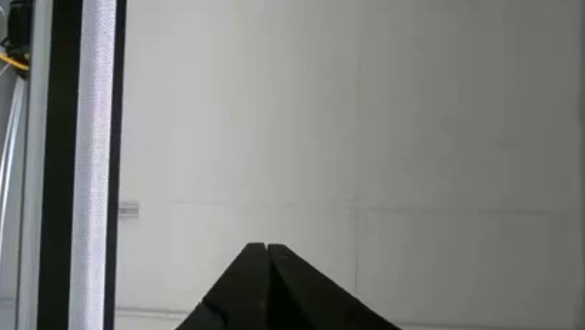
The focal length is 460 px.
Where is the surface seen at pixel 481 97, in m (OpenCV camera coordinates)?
(0.229, -0.082, 0.611)

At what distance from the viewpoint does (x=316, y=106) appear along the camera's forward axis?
0.609 meters

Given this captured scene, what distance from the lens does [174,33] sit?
61.5cm

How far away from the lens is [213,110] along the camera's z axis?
1.991ft

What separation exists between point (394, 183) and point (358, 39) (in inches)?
7.46

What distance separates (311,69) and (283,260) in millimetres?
538

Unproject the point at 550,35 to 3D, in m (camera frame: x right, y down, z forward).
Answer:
(0.311, -0.158, 0.618)

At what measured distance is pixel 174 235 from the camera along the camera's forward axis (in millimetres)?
592

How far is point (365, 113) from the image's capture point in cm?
60.8

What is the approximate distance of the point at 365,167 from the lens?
60.2 cm

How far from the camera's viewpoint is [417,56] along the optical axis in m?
0.615

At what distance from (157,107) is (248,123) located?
125 mm

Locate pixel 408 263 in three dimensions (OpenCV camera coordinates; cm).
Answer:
(14.1, 12.2, 59.3)

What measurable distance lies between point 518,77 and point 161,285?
1.698 ft

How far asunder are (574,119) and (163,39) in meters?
0.524

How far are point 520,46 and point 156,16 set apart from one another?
46.6 centimetres

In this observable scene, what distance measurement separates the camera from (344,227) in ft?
1.955

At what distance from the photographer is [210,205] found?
0.596m
